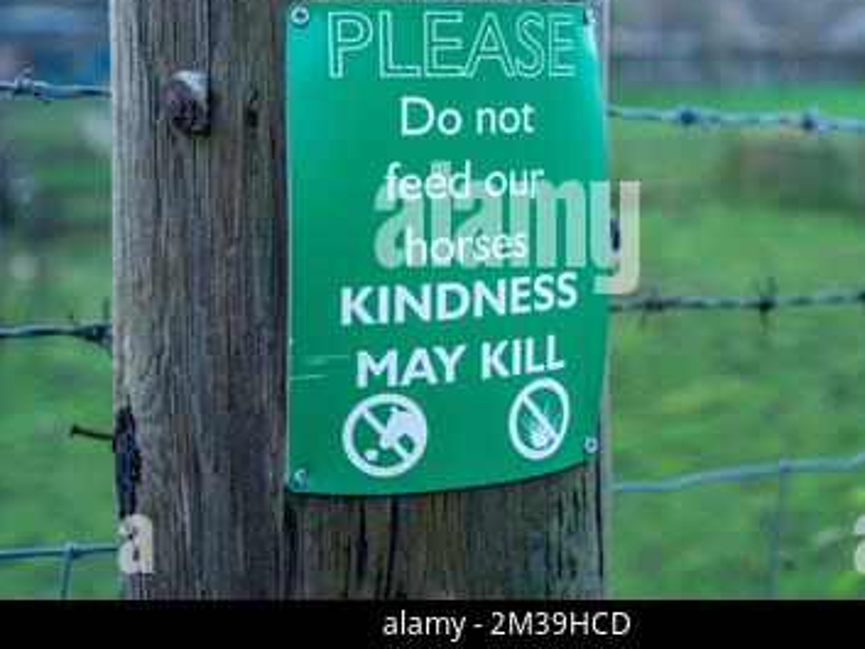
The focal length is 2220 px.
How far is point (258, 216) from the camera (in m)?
1.350
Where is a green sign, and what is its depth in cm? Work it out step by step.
Position in the image: (444, 241)
Endpoints: (439, 486), (449, 1)
Apparent size = sqrt((449 - 439)^2 + (486 - 1)^2) = 485 px
Actual size ≈ 29.5 cm
Distance from the camera = focal length * actual size / apparent size = 2220 * 29.5 / 485 = 135.0 cm
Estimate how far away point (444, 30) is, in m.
1.348
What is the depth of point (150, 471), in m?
1.395
